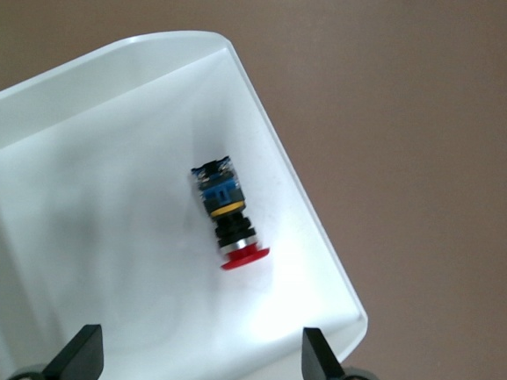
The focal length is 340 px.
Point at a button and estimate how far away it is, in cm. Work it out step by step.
Location: (228, 219)
Opposite edges: (212, 162), (247, 263)
Apparent size = √((247 - 212)² + (263 - 162)²) = 107 px
True size ≈ 7.8 cm
Distance = focal length × true size / apparent size = 340 × 7.8 / 107 = 24.8 cm
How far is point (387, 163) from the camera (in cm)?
41.0
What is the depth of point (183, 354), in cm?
27.6
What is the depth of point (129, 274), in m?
0.278
